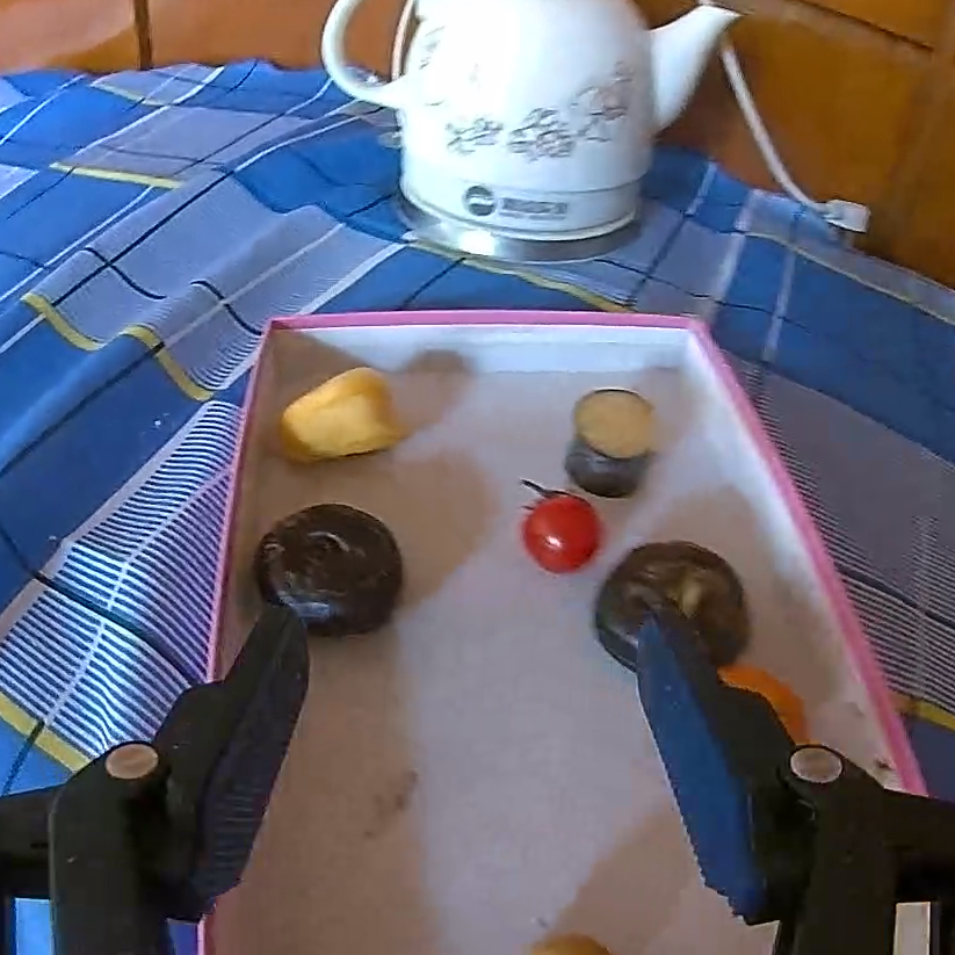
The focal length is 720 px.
**Moving the cherry tomato @ (x=563, y=528) and the white electric kettle @ (x=536, y=93) only sideways so that one eclipses the other as seen from the camera, which does the eclipsing, the white electric kettle @ (x=536, y=93) or the cherry tomato @ (x=563, y=528)?**
the cherry tomato

**If a robot cleared objects in order of distance from the camera, farthest first, would the white electric kettle @ (x=536, y=93) be cleared before the cherry tomato @ (x=563, y=528)?**
yes

